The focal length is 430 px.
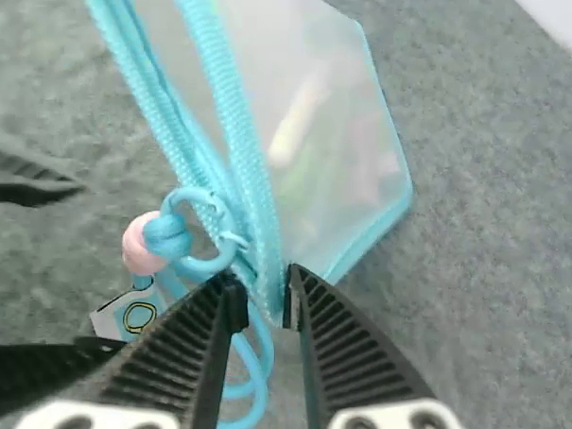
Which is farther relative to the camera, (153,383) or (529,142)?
(529,142)

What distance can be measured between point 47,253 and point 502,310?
0.921ft

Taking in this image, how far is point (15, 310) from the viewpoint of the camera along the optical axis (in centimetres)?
22.6

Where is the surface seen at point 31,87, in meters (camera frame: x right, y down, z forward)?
(-0.151, -0.076, 0.258)

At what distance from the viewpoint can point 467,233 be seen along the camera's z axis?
296mm

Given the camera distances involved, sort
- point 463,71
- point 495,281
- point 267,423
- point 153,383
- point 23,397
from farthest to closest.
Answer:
point 463,71 → point 495,281 → point 267,423 → point 23,397 → point 153,383

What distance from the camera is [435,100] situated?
32.6cm

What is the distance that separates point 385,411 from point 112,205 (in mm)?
213

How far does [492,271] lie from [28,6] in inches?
13.71

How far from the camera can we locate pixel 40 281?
0.760ft

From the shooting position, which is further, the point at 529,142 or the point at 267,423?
the point at 529,142

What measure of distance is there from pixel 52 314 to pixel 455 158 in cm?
27.9

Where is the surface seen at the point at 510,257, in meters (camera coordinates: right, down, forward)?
(0.157, 0.030, 0.297)

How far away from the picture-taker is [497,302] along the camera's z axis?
0.28 metres

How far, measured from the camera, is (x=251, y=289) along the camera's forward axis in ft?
0.44

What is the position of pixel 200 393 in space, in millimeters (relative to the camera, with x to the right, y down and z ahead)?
(-17, 36, 87)

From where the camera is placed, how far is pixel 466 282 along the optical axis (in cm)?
28.3

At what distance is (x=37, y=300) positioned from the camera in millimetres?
229

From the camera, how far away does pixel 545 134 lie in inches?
13.47

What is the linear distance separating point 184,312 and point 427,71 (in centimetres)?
29.8

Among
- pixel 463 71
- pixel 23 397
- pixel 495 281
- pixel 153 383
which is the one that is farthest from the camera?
pixel 463 71

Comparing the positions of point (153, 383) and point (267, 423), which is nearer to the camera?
point (153, 383)

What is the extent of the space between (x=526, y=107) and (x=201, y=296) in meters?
0.34
